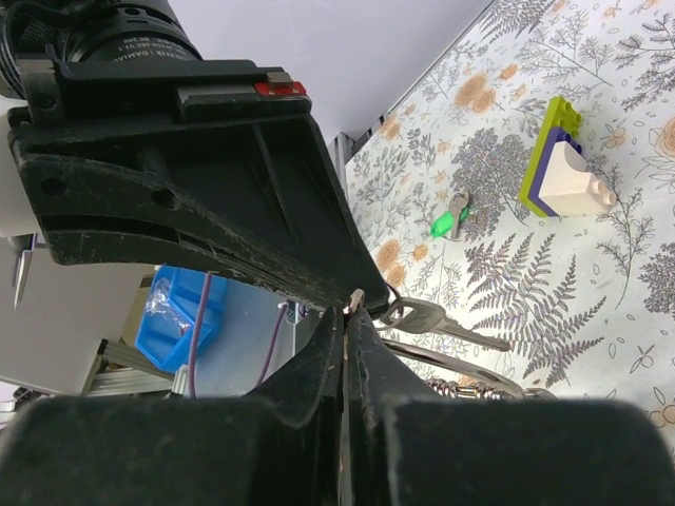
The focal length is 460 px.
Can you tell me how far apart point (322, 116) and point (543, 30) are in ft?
1.340

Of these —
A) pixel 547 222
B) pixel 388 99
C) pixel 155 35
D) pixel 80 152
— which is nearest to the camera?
pixel 80 152

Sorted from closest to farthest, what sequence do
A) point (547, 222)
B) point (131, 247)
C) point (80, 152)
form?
point (80, 152), point (131, 247), point (547, 222)

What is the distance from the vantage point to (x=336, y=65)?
742 mm

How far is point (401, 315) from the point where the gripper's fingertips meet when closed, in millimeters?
26

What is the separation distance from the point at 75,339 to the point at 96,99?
2.488m

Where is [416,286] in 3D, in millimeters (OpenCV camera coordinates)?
(80, 34, 461)

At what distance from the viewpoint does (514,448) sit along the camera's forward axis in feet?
0.102

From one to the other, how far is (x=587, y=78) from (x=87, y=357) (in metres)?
2.522

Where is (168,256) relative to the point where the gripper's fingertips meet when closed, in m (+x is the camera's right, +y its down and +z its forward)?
(-0.066, -0.019, 0.022)

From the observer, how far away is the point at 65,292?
2257mm

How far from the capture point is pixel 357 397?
3.00 inches

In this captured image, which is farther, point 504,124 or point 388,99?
point 388,99

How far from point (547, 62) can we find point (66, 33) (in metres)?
0.424

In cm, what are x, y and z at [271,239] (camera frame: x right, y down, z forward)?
(-2.3, -0.5, 15.8)

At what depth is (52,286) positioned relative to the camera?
2186 mm

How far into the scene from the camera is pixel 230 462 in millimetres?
31

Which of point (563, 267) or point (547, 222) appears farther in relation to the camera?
point (547, 222)

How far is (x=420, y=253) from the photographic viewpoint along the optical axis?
0.478 metres

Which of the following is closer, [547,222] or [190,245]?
[190,245]

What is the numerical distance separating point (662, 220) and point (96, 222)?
320 millimetres

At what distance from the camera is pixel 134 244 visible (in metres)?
0.166

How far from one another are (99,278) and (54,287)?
293mm

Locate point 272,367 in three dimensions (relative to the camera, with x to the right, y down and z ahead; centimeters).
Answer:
(-8.8, 15.7, 62.6)

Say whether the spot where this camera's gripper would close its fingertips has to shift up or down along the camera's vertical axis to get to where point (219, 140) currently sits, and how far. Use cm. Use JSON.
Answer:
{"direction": "up", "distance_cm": 6.1}

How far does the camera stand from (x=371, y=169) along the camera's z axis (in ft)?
2.168

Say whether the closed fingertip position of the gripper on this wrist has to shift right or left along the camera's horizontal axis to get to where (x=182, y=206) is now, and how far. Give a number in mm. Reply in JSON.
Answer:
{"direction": "left", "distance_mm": 54}
